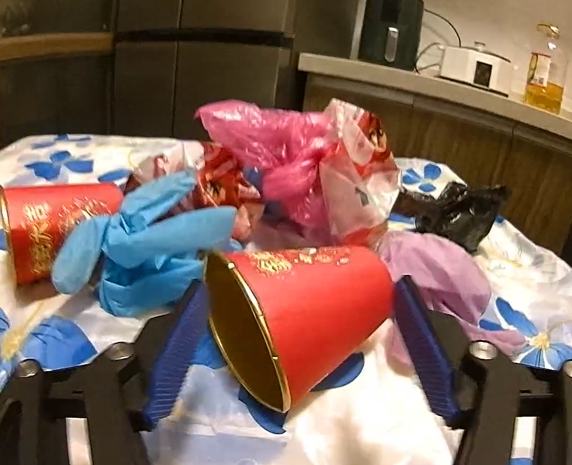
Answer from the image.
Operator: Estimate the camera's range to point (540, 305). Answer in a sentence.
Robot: The camera sees point (540, 305) at a depth of 0.230 m.
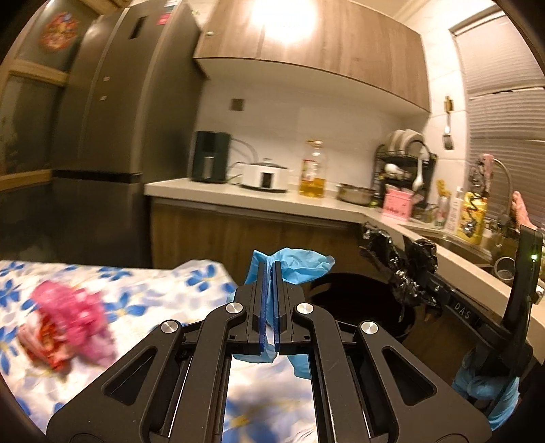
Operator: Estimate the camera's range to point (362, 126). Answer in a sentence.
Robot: The camera sees point (362, 126) at a depth of 1.316 m.
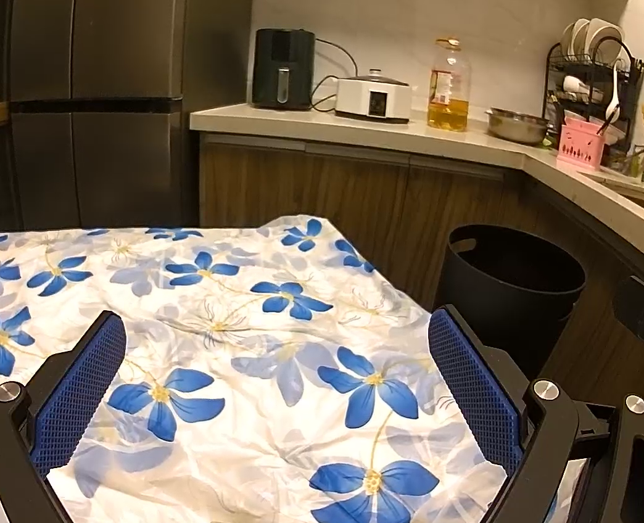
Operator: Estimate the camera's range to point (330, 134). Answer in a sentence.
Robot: The camera sees point (330, 134) at a depth of 0.972 m.
